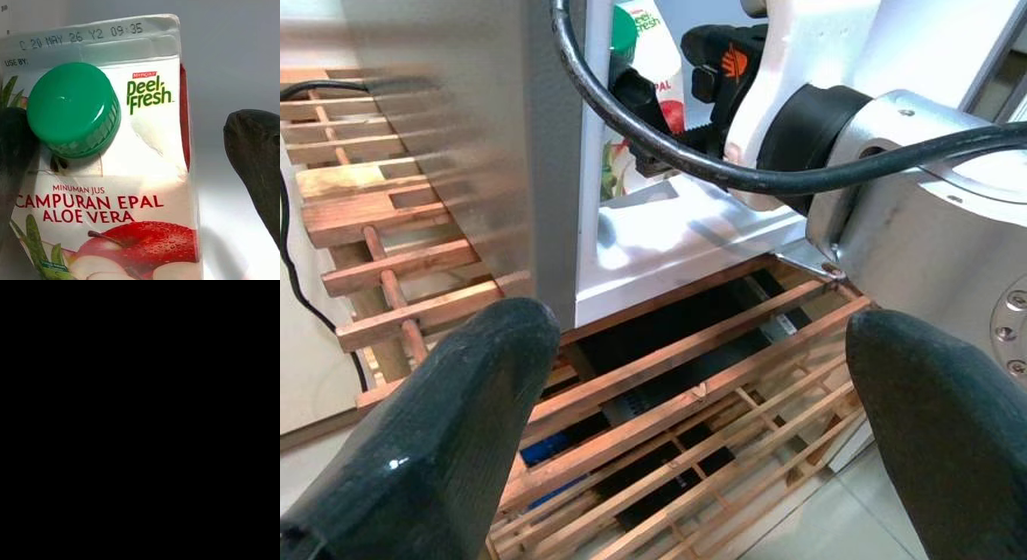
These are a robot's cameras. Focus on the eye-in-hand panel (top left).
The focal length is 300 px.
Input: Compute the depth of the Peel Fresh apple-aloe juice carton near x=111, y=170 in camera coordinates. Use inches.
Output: 3.4 in
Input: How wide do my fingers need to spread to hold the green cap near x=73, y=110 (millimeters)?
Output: 25 mm
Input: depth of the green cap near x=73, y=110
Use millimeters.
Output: 82 mm
